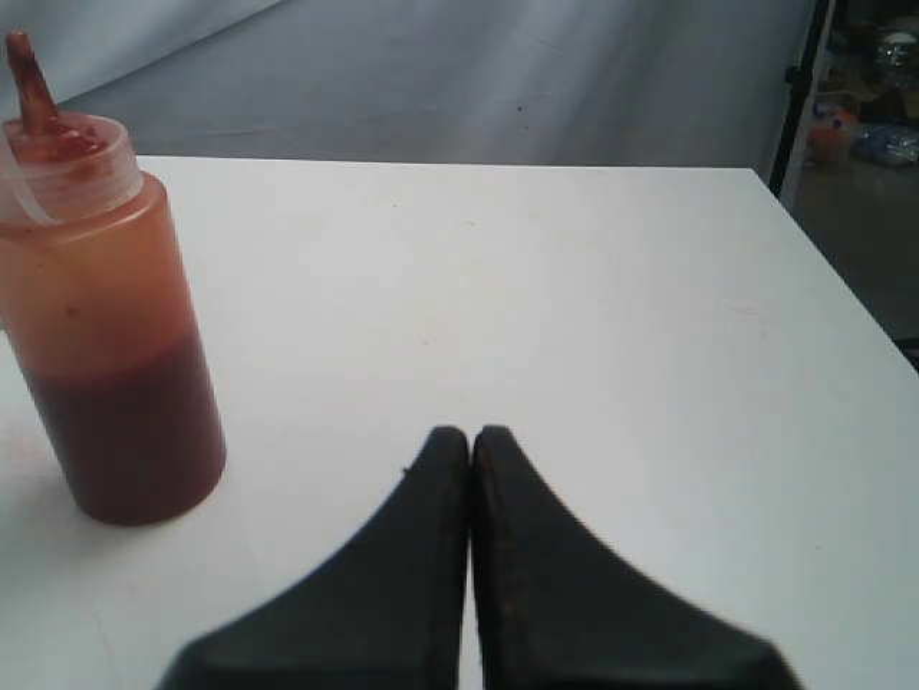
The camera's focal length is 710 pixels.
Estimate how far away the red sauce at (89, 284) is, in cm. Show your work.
True span ≈ 21.1 cm
Opposite edges: (38, 65), (146, 524)
Span in pixels = √((146 - 38)² + (524 - 65)²) = 472 px
Depth = focal length × true span / span in pixels = 710 × 21.1 / 472 = 31.7 cm
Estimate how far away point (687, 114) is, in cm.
136.7
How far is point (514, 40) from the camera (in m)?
1.249
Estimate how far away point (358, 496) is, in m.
0.370
